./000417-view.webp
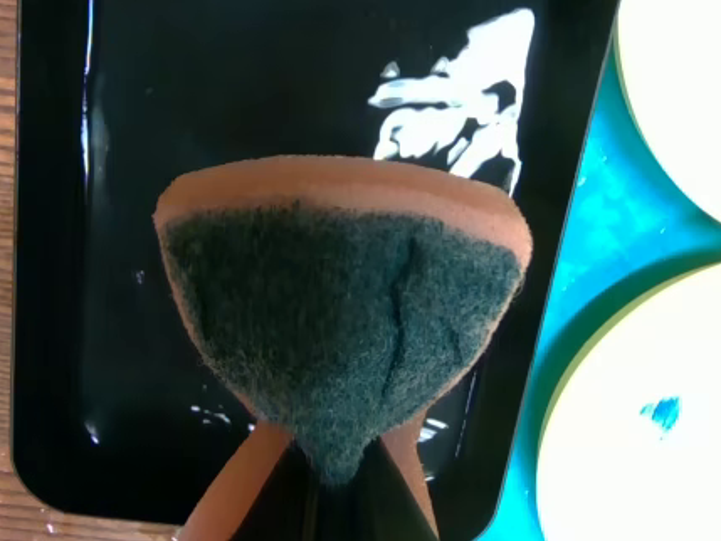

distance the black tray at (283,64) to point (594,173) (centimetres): 13
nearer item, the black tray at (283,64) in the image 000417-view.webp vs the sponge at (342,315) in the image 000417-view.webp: sponge
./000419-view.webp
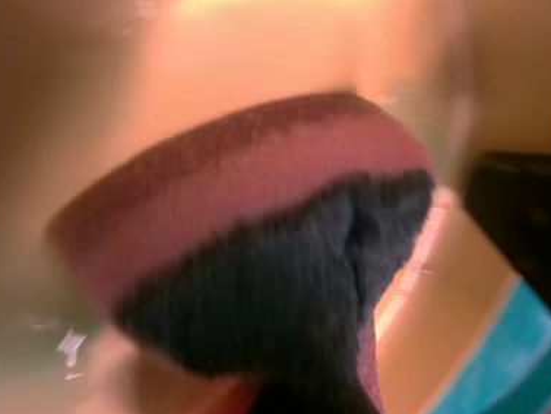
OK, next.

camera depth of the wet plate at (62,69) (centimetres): 7
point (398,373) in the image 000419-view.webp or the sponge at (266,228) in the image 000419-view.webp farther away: point (398,373) in the image 000419-view.webp
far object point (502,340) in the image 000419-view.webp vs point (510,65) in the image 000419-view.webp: point (502,340) in the image 000419-view.webp
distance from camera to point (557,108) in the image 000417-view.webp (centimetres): 20
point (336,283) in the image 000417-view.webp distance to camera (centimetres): 7
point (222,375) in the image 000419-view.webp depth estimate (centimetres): 9
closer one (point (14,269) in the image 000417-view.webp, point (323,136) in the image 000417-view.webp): point (14,269) in the image 000417-view.webp
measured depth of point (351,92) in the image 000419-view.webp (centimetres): 10
